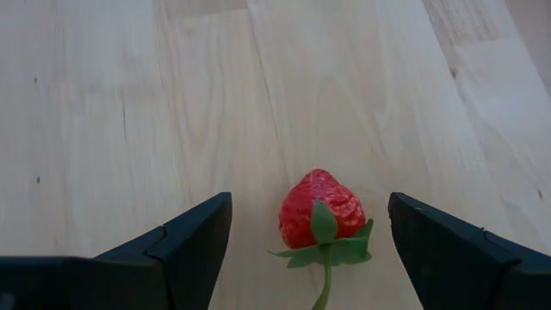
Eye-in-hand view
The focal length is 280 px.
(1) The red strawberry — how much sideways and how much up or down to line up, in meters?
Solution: Move the gripper 0.005 meters to the right and 0.009 meters up.
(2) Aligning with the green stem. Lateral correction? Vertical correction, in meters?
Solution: Go 0.006 meters to the right and 0.009 meters down.
